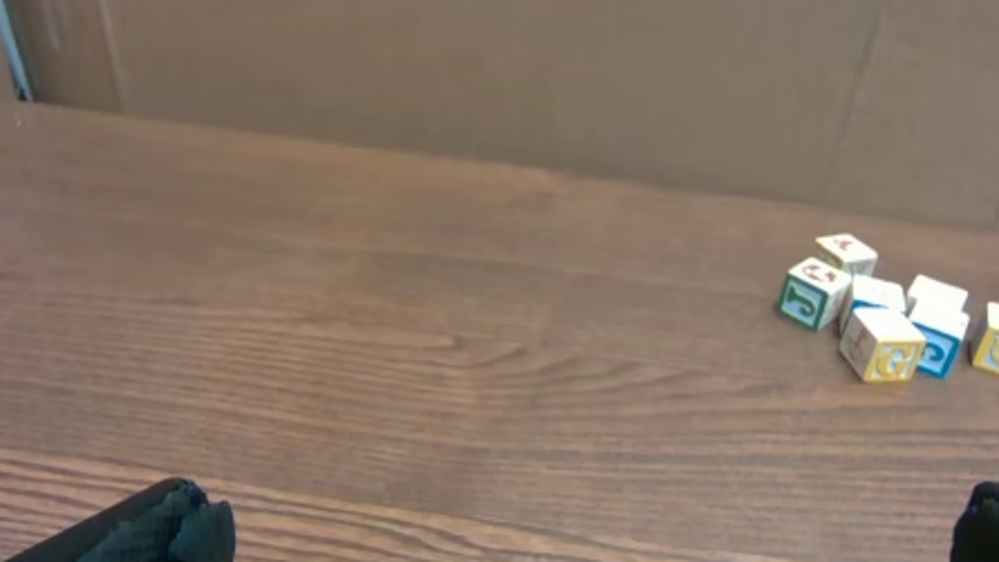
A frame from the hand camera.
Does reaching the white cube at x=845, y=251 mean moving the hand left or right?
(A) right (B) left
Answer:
(A) right
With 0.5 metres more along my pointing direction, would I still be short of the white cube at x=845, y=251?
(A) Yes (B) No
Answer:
(B) No
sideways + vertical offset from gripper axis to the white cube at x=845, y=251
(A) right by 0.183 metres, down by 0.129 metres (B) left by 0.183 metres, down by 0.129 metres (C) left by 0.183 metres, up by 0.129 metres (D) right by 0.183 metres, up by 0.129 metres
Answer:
(A) right by 0.183 metres, down by 0.129 metres
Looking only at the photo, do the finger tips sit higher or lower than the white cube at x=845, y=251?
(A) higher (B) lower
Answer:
(B) lower
